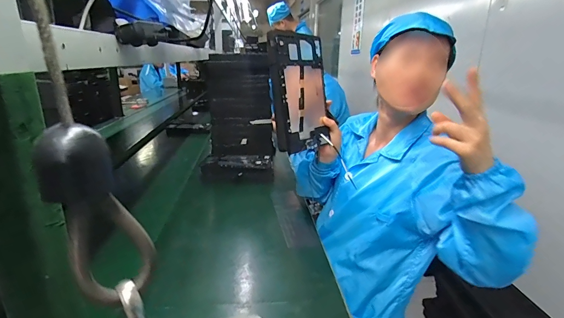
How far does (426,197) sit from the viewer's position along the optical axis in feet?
2.18

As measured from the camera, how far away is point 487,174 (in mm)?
491

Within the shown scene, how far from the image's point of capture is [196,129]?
1.95m

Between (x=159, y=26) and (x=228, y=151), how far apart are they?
30.18 inches

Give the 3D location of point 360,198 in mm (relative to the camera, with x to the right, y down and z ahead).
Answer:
(191, 96, 787)

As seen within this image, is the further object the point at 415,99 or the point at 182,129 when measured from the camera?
the point at 182,129

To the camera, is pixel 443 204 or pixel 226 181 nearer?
pixel 443 204

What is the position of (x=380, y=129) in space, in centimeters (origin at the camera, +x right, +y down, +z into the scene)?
(24.7, -7.4, 80.8)

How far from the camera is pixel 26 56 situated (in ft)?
0.86

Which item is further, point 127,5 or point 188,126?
point 188,126

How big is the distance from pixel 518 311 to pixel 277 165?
3.651 ft

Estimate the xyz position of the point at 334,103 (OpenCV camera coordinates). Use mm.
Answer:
(279, -290, 1699)

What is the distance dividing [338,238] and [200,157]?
79.2 centimetres

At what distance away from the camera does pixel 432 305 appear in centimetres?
155.0

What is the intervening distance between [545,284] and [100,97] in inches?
101.31

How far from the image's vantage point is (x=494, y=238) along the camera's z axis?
513 mm

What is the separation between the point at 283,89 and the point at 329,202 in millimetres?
372

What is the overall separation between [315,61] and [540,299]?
1.50 metres

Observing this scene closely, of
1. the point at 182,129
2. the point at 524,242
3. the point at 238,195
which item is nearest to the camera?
the point at 524,242

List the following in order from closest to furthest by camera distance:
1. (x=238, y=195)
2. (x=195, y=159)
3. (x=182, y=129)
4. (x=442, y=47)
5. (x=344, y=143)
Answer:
(x=442, y=47) < (x=344, y=143) < (x=238, y=195) < (x=195, y=159) < (x=182, y=129)

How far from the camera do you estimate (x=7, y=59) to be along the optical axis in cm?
24.1

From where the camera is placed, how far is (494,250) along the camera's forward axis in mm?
523

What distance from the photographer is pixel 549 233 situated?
1.49 m
